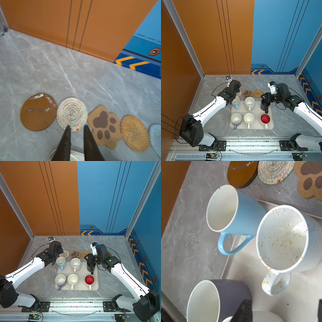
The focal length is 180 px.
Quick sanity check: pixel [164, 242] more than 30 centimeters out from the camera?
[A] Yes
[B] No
[A] Yes
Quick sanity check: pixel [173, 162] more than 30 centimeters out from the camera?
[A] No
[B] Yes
[B] Yes
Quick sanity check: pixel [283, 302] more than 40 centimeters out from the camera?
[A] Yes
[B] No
[B] No
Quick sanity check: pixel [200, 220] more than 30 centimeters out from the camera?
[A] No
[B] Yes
[B] Yes
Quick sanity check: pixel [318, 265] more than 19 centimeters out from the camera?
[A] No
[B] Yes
[B] Yes
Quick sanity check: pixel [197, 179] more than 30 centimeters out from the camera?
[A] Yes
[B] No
[A] Yes
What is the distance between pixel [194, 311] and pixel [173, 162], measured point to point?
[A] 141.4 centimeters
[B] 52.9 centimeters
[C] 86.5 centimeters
[B] 52.9 centimeters
